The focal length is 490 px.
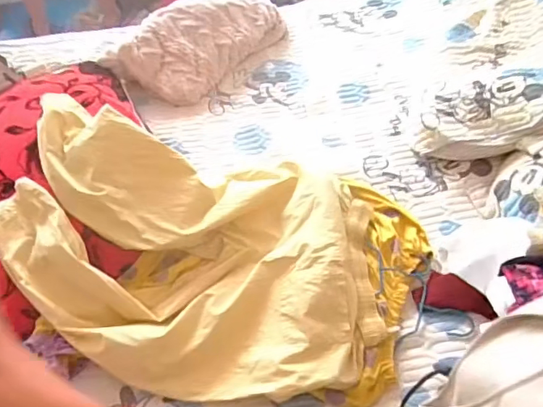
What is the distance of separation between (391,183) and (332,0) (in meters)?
0.667

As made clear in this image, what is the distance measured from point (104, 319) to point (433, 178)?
70.0 cm

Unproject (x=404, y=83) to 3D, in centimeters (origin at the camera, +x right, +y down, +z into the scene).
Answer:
(32.7, -29.4, 120.0)

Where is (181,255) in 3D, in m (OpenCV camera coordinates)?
(-0.171, 0.099, 0.933)

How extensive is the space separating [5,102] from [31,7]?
1.240 metres

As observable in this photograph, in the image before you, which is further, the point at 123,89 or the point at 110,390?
the point at 123,89

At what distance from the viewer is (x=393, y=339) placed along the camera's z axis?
2.650 ft

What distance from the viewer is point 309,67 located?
1272mm

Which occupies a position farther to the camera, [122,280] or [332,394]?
[122,280]

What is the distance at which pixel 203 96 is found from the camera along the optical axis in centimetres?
123.3

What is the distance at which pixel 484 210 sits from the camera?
98.3 cm

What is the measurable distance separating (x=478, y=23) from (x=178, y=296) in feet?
3.193

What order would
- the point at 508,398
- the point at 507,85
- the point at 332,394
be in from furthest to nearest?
the point at 507,85 → the point at 332,394 → the point at 508,398

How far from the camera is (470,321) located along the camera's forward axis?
0.820 metres

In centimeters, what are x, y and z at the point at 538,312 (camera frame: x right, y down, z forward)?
(28.2, 11.5, 51.4)

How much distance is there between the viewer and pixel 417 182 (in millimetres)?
1034

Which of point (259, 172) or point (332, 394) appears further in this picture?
point (259, 172)

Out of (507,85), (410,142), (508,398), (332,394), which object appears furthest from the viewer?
(410,142)

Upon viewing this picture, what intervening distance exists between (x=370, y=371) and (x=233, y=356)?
22.4cm

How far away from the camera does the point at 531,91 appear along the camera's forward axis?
0.952 meters

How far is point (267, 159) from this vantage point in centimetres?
108.6

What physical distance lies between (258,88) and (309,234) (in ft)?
1.707

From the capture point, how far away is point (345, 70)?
125.8 cm
